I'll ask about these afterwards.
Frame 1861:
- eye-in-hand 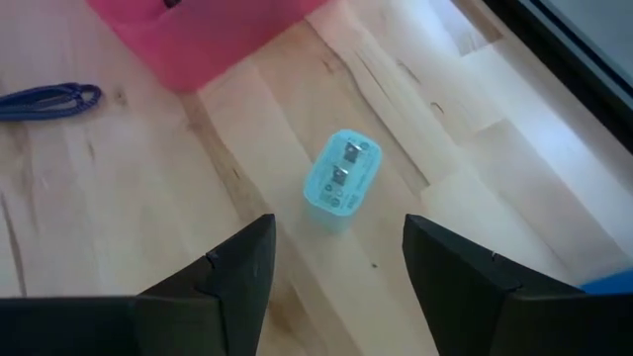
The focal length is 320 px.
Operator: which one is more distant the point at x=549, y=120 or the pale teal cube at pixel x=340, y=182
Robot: the point at x=549, y=120
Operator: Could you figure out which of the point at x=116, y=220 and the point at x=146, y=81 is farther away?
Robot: the point at x=146, y=81
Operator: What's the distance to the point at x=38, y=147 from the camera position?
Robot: 20cm
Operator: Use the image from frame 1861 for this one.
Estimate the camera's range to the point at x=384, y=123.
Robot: 21cm
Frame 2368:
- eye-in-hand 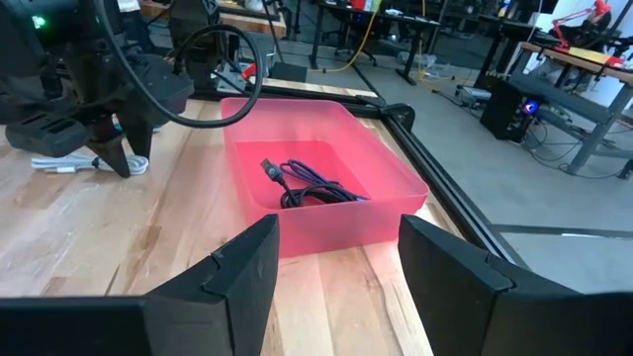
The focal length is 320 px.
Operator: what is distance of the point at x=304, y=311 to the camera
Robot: 27cm
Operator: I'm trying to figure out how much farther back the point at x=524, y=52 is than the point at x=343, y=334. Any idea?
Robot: 319cm
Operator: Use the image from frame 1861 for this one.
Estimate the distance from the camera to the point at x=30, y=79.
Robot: 22cm
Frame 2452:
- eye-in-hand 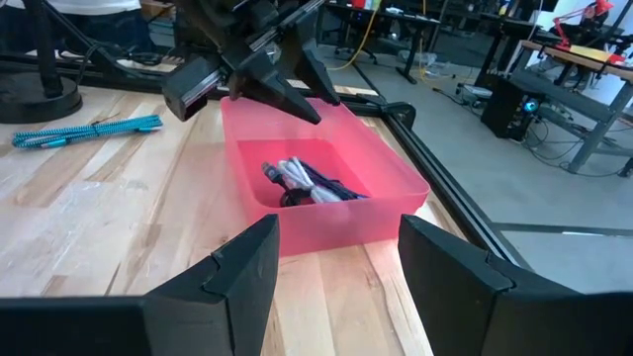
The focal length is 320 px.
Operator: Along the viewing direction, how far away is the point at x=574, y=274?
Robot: 159cm
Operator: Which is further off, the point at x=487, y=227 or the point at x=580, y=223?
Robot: the point at x=580, y=223
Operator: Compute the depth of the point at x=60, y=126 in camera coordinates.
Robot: 44cm
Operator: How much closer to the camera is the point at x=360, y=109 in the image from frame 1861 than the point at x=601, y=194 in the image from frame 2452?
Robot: 220cm
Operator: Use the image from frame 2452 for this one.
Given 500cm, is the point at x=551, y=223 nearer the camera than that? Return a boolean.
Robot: true
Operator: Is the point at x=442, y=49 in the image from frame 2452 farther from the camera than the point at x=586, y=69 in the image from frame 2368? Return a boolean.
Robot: true
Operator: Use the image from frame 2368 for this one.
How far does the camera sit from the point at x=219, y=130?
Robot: 52cm
